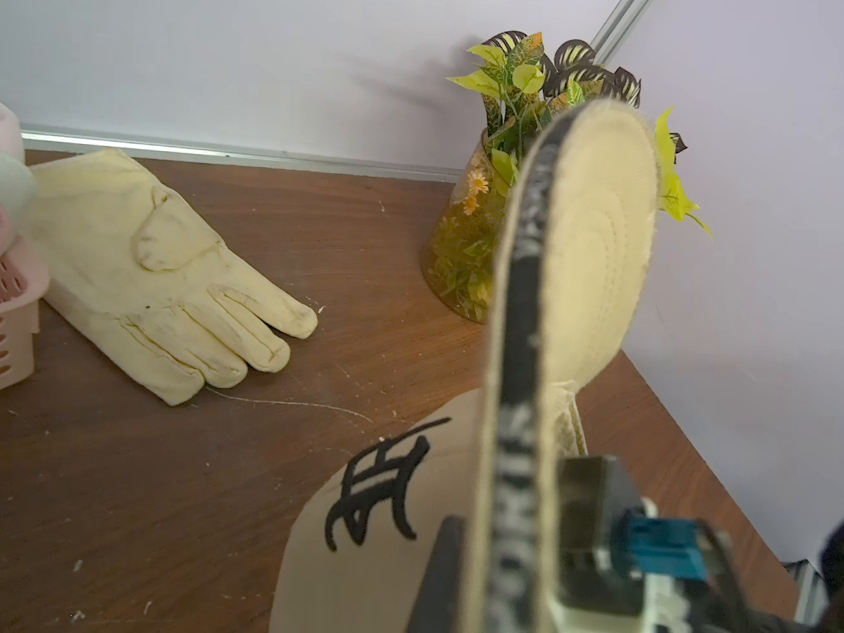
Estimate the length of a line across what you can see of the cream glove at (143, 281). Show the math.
True span ≈ 13.0 cm
Edges: (92, 341), (200, 217)
Span in pixels = √((200 - 92)² + (341 - 217)²) = 164 px
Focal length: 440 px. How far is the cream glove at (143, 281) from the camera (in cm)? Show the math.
Depth = focal length · true span / span in pixels = 440 · 13.0 / 164 = 34.9 cm
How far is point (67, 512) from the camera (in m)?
0.246
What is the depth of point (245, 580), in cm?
26.8
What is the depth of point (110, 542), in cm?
24.7
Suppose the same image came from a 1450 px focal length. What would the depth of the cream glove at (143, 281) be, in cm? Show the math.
Depth = focal length · true span / span in pixels = 1450 · 13.0 / 164 = 114.9 cm
